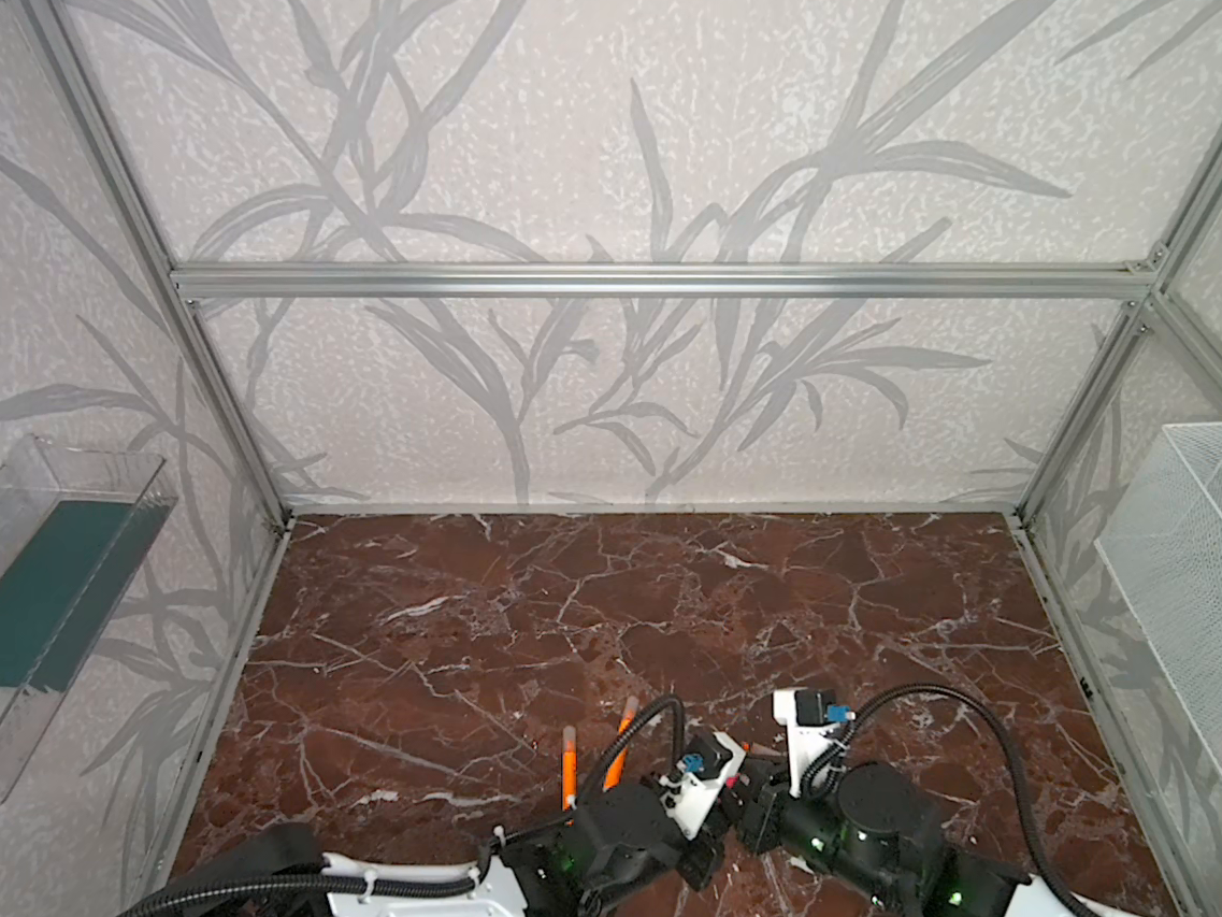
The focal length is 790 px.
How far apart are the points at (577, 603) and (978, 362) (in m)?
0.648
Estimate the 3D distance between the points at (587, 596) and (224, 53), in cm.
73.8
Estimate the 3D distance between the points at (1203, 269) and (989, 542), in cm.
43.5
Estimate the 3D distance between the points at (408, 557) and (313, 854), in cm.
74.7
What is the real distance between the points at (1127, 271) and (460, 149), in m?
0.803
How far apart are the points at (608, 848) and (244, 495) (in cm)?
88.3
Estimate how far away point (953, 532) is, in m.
1.217
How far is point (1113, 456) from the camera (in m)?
1.094
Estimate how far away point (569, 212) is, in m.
0.928
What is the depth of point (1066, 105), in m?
0.839
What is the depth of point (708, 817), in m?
0.694
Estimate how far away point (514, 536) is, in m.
1.206
